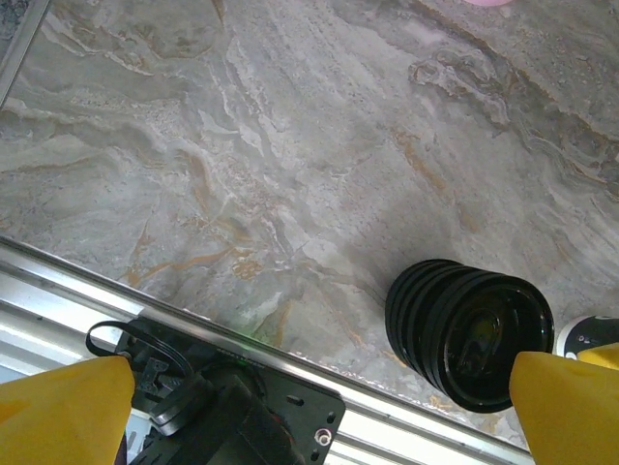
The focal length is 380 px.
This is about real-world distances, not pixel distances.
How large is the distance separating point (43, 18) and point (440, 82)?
0.344 metres

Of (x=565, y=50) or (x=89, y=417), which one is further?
(x=565, y=50)

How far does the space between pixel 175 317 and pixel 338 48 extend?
0.894 feet

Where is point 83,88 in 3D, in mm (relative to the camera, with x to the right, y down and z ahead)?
(-193, -121, 315)

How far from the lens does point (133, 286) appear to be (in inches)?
12.59

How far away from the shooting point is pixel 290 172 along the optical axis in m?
0.330

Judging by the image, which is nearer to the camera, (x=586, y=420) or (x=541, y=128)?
(x=586, y=420)

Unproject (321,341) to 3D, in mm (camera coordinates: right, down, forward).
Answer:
(6, 95, 334)

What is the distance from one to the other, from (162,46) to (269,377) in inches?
11.65

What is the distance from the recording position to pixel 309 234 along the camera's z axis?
332mm

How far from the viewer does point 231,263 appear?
12.86 inches

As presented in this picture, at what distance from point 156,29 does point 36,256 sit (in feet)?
0.707

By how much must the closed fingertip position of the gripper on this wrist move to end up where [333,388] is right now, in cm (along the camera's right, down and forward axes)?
(1.5, 10.3, 24.3)

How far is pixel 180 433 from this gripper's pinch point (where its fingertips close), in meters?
0.148

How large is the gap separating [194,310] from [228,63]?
0.701 feet

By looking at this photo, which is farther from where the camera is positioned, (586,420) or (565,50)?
(565,50)

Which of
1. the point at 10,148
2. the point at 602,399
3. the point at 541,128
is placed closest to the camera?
the point at 602,399

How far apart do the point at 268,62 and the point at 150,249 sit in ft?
0.622

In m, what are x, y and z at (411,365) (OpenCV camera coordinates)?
(0.070, 0.095, 0.272)

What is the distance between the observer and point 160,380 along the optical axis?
31.7 cm

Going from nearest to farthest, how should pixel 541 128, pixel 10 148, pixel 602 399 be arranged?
1. pixel 602 399
2. pixel 10 148
3. pixel 541 128

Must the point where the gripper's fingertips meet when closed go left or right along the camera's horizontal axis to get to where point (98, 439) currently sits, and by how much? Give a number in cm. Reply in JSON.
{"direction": "left", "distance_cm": 4.8}

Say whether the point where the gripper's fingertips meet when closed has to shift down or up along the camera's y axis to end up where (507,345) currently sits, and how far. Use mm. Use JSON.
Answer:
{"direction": "down", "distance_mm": 44}

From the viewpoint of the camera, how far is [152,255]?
0.321m

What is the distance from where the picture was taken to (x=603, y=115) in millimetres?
355

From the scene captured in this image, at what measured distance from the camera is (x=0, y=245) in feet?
1.016

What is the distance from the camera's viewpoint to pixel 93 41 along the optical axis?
315 mm
